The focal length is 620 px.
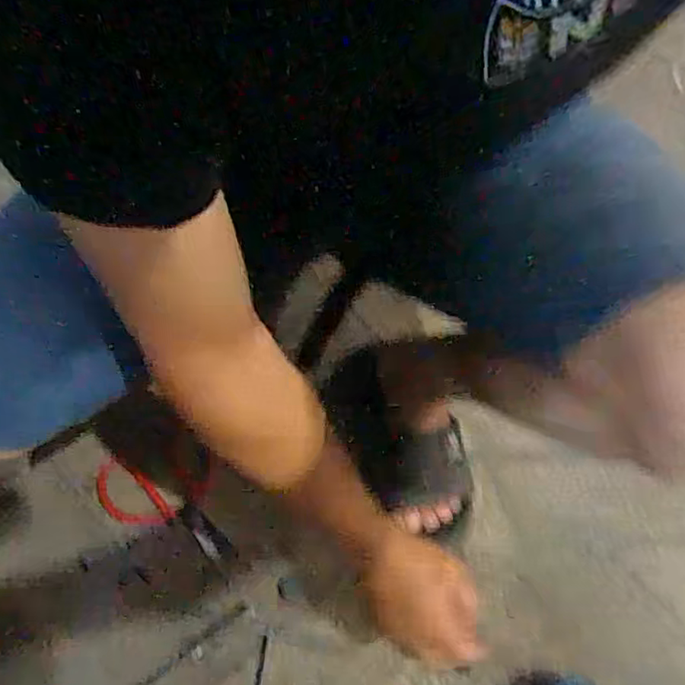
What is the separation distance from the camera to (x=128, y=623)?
22.14 inches

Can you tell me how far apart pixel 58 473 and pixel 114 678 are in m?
0.21

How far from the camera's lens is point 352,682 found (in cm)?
57.4

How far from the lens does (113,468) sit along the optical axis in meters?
0.63

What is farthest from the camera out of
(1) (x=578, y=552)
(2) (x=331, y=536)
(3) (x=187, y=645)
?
(1) (x=578, y=552)

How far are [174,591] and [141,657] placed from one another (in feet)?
0.23

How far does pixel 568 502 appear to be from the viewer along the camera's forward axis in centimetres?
73.8

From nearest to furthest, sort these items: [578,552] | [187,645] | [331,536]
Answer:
[187,645], [331,536], [578,552]

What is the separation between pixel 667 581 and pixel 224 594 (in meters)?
0.49

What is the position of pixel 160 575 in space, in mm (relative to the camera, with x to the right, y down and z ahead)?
(-187, 242, 589)

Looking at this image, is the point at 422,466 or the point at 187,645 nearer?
the point at 187,645

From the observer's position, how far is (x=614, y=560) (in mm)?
710

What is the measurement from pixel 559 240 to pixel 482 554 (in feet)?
1.24

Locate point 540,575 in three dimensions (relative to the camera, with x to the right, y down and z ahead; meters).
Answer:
(0.215, 0.262, 0.683)

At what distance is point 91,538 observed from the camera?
1.942 ft

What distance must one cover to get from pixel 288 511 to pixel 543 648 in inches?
11.81

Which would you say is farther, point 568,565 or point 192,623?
point 568,565

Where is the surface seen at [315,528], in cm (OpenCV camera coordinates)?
(-3.0, 20.3, 63.9)

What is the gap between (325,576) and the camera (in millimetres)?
621

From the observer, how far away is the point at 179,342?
0.34 meters

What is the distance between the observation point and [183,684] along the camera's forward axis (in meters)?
0.54

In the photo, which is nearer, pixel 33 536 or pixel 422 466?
pixel 33 536

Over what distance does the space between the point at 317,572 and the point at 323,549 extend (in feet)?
0.08
